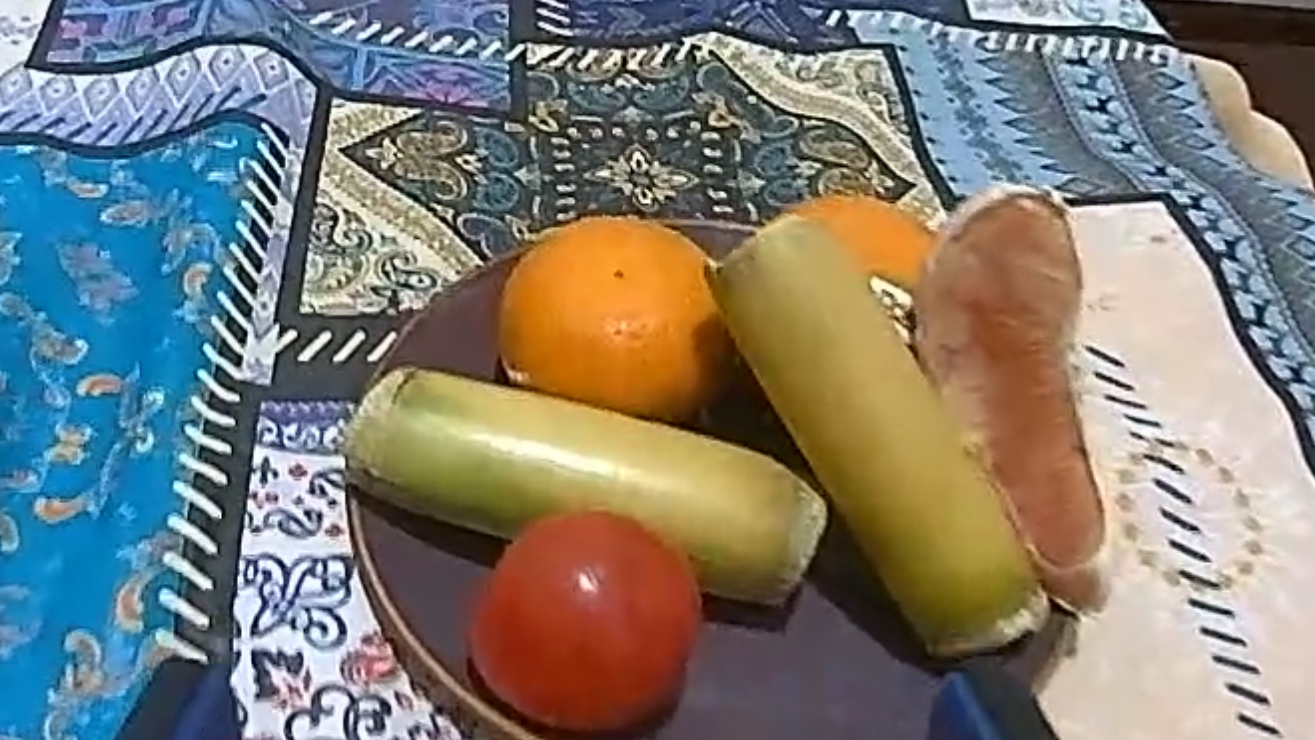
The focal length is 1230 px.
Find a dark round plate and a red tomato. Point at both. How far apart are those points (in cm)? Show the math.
Dark round plate: pixel (805, 701), depth ≈ 28.0 cm
Red tomato: pixel (583, 629), depth ≈ 24.5 cm
Offset across the image ≈ 5.8 cm
Depth offset = 28.0 − 24.5 = 3.5 cm
Straight-line distance = √(offset across the image² + depth offset²) = √(5.8² + 3.5²) = 6.8 cm
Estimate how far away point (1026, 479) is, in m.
0.288
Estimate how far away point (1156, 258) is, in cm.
42.5
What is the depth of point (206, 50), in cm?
42.1
